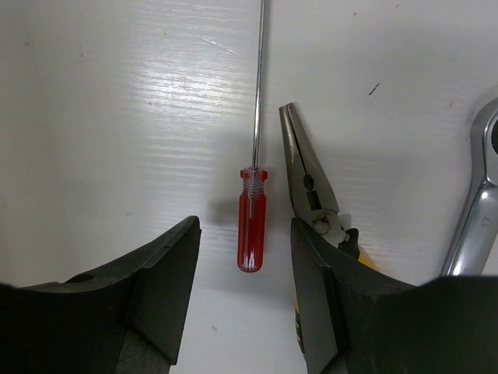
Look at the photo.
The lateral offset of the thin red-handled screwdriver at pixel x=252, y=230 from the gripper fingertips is 4 mm right.
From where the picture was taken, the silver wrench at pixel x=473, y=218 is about 150 mm away.
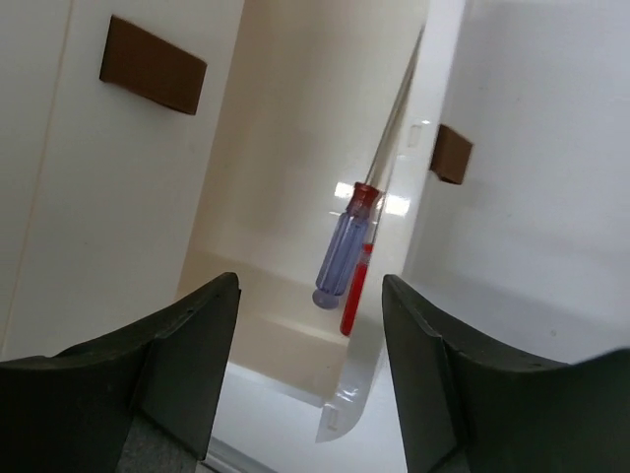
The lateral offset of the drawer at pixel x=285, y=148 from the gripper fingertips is 19 mm left.
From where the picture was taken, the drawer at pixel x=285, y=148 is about 243 mm away.
